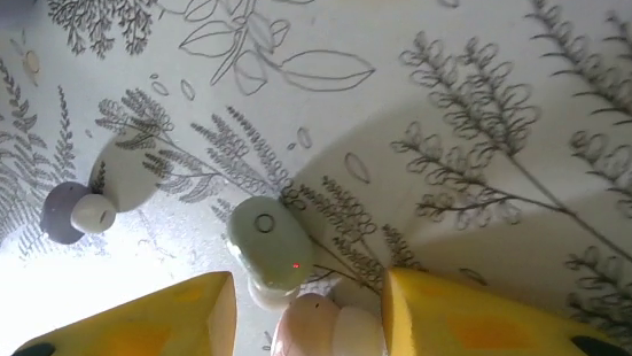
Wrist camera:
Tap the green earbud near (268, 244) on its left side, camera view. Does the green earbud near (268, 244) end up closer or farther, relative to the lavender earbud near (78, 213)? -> farther
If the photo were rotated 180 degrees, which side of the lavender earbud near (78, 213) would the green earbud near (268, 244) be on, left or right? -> left
